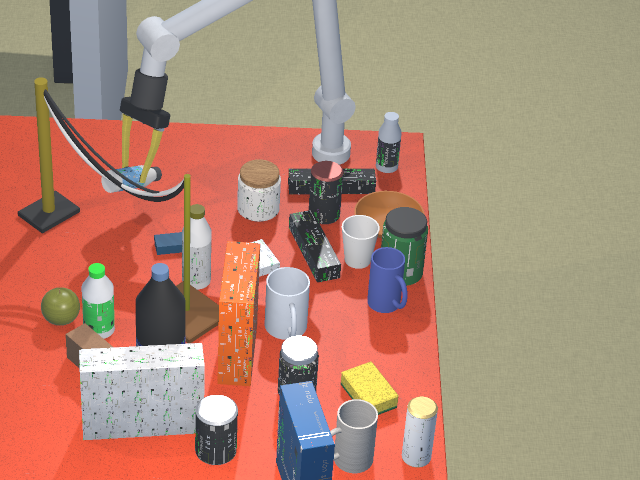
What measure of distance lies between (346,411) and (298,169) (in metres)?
0.753

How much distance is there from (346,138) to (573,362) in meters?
0.904

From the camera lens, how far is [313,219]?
3.627 meters

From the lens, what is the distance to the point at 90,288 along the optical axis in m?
3.316

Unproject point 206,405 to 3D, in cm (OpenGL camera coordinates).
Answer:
(-19.8, -28.9, -312.0)

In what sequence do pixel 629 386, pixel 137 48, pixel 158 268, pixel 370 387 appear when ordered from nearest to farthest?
pixel 158 268 < pixel 370 387 < pixel 629 386 < pixel 137 48

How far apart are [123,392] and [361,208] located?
0.778 metres

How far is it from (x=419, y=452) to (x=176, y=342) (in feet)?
1.545

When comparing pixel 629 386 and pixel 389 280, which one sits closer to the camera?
pixel 389 280

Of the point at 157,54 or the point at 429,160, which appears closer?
the point at 157,54

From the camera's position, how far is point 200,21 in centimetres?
348.3

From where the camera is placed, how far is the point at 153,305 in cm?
309.7

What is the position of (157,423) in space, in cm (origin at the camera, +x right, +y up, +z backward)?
(-29.0, -32.7, -318.7)

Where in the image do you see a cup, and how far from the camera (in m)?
[359,240], 3.515 m

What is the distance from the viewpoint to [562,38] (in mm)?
5385

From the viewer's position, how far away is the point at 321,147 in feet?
12.510

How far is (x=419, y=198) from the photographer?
375.5 centimetres

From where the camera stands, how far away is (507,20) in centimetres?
544.3
